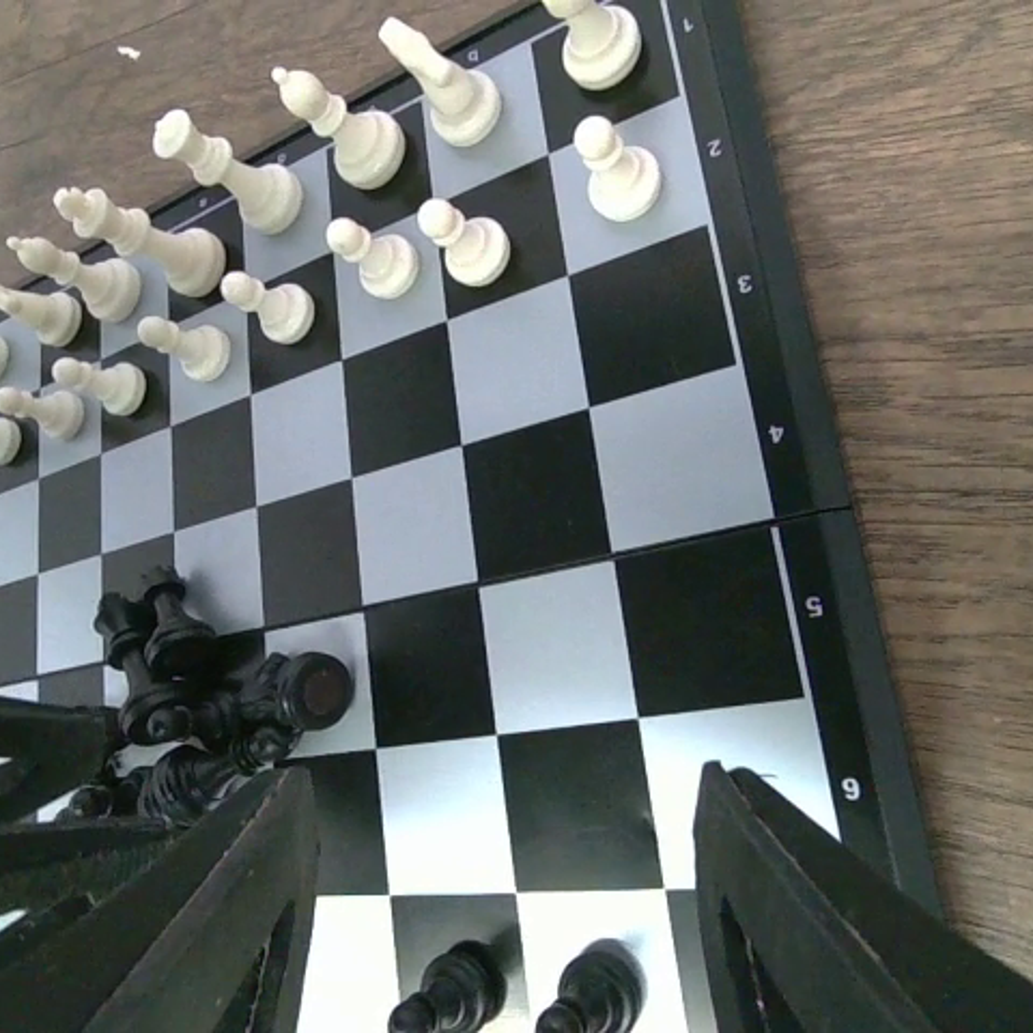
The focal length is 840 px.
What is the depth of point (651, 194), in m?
0.175
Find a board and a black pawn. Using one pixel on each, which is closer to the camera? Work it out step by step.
Board: pixel (545, 496), depth ≈ 18.0 cm
Black pawn: pixel (597, 988), depth ≈ 15.1 cm
Comparison: 15.1 < 18.0
Closer to the camera: black pawn
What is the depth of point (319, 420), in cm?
21.4
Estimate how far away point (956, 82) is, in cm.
16.8
